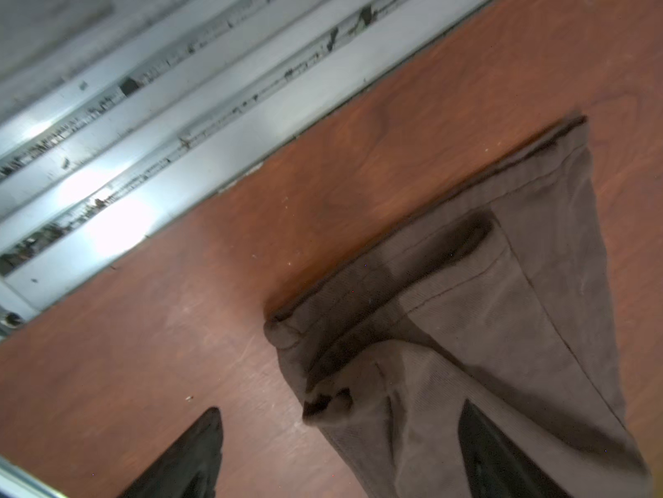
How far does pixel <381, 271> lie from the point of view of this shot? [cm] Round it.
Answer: about 16 cm
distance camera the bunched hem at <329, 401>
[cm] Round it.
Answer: about 15 cm
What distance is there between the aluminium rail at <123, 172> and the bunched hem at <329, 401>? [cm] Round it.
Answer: about 15 cm
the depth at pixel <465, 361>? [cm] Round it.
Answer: about 18 cm
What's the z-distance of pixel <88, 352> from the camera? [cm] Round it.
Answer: about 14 cm
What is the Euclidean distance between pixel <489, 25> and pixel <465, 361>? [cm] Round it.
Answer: about 18 cm
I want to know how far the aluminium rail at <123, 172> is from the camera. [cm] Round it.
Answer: about 13 cm
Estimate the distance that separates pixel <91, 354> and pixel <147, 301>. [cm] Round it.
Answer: about 4 cm
